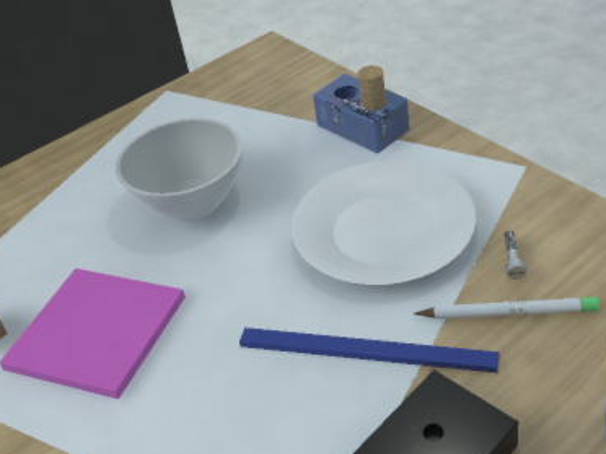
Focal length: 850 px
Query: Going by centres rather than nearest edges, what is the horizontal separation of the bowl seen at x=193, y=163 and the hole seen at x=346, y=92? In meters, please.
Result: 0.168
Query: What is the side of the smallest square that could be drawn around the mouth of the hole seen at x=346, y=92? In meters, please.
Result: 0.022
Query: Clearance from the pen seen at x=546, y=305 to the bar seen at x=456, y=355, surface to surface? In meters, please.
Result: 0.026
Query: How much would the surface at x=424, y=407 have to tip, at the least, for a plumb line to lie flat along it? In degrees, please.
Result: 90
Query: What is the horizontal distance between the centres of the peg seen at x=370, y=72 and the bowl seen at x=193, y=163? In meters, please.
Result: 0.178
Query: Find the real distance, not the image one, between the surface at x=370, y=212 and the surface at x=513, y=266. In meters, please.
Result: 0.133
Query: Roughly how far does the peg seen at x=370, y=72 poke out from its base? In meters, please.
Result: 0.033
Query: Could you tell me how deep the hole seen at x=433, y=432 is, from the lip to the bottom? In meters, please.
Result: 0.008
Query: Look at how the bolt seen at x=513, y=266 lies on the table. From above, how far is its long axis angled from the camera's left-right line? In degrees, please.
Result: 86
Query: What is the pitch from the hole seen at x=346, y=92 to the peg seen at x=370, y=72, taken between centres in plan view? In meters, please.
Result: 0.034
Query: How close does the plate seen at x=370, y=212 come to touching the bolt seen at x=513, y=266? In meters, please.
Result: 0.023
